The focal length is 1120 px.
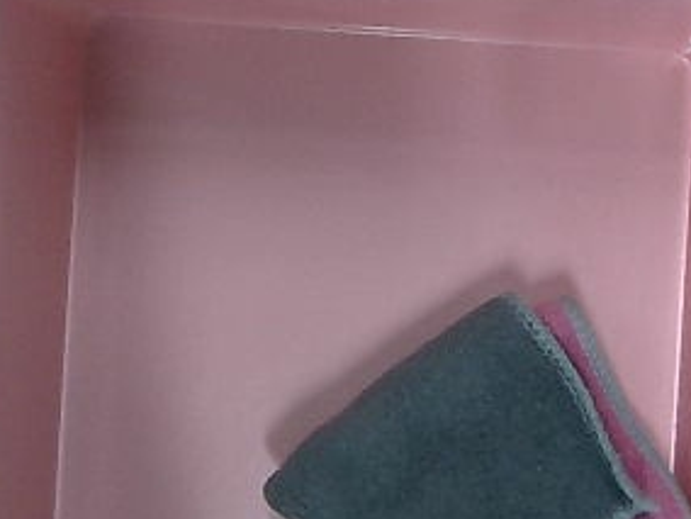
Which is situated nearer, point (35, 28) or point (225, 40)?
point (35, 28)

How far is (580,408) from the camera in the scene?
0.39 m

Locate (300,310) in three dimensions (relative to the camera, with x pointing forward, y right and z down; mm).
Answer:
(411, -16, 18)

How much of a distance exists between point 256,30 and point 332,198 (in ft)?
0.22

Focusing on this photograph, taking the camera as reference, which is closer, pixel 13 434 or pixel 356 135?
pixel 13 434

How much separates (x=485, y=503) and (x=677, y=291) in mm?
106

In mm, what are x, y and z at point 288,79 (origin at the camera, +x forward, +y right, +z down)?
(404, -21, -65)

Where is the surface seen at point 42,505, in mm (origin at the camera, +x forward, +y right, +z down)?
(401, -104, 84)

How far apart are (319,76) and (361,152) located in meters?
0.03

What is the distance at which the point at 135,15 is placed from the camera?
15.74 inches

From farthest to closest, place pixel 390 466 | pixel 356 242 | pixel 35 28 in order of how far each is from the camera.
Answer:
1. pixel 356 242
2. pixel 390 466
3. pixel 35 28

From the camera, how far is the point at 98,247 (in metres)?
0.41

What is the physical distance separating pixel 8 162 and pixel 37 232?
3.8 cm

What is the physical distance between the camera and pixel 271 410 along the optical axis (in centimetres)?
41.4

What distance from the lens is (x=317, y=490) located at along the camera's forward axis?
1.253 ft

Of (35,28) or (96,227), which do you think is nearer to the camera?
(35,28)

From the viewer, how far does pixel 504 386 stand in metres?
0.39

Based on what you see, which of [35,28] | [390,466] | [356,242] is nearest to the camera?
[35,28]

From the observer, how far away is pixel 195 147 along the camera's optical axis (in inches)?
15.96

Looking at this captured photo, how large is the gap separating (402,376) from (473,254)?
5.3 cm

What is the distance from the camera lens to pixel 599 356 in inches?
15.78

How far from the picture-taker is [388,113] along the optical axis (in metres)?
0.41

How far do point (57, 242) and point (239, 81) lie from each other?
84mm
